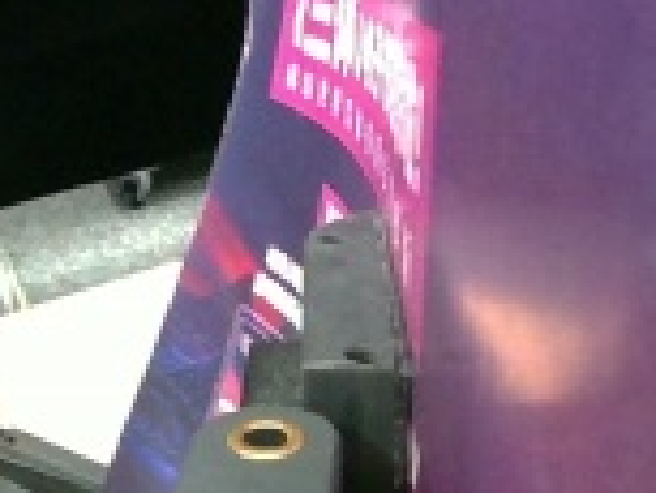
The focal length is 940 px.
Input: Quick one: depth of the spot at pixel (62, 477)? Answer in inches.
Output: It's about 9.0 inches away.
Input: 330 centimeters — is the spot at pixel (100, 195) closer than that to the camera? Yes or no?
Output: Yes
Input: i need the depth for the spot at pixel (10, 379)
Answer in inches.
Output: About 15.6 inches from the camera.
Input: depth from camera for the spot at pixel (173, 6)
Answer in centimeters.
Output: 137.2 centimeters or so.
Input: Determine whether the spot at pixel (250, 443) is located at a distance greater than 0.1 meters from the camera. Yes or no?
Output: No
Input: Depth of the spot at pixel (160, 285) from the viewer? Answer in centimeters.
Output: Maybe 44.5 centimeters.
